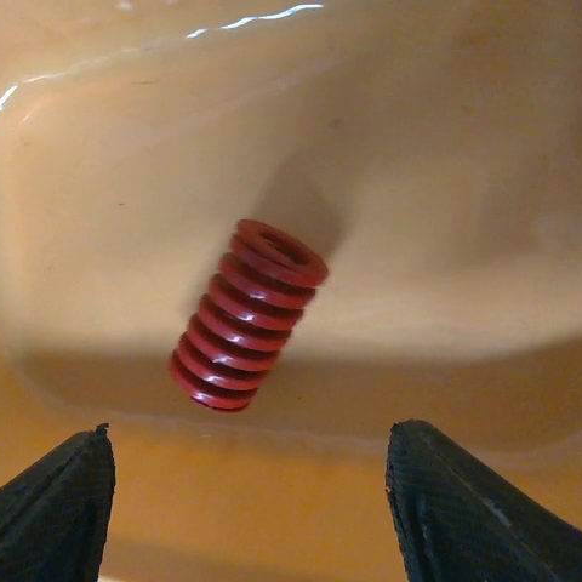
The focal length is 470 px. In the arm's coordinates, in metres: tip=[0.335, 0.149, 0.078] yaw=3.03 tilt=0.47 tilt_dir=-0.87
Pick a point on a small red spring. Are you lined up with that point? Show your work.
Small red spring: pixel (268, 278)
Where the gripper would land: (310, 361)
Gap right in the image ≈ -0.004 m
Gap up in the image ≈ 0.031 m
Image right, in the arm's axes = (cos(yaw), sin(yaw)) = (cos(3.03), sin(3.03)) = (-0.994, 0.111)
Image up, in the arm's axes = (-sin(yaw), cos(yaw)) = (-0.111, -0.994)
Move = gap right × image right + gap up × image up = -0.004 × (-0.994, 0.111) + 0.031 × (-0.111, -0.994) = (0.001, -0.031) m
New position = tip + move = (0.335, 0.149) + (0.001, -0.031) = (0.336, 0.118) m
Length of the move = √(0.001² + (-0.031)²) = 0.031 m
Lined up (within 0.02 m)? 0.031 ≥ 0.02, so no
